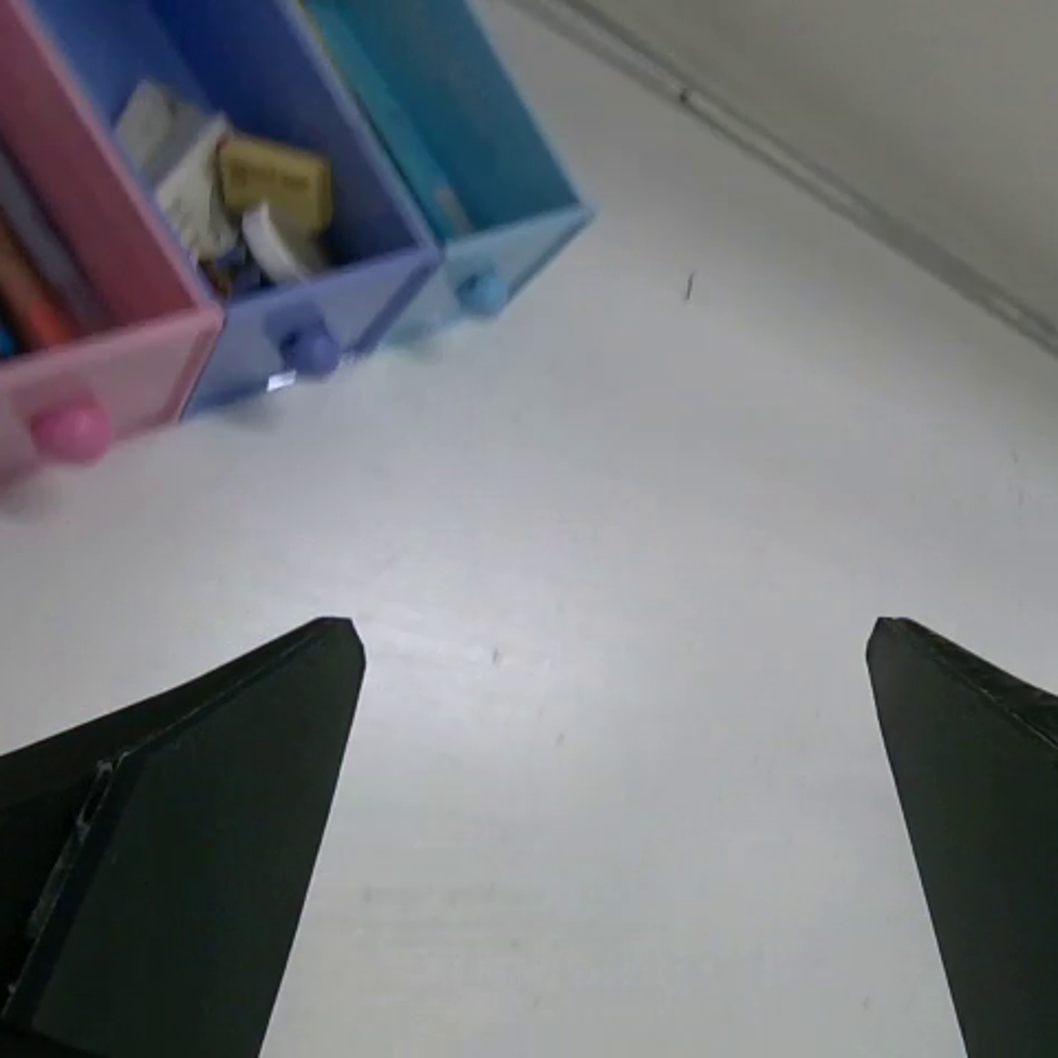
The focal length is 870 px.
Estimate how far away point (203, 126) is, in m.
0.29
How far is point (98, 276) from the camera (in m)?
0.27
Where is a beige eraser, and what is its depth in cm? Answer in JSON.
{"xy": [258, 170], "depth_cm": 28.5}
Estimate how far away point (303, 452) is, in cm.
31.0
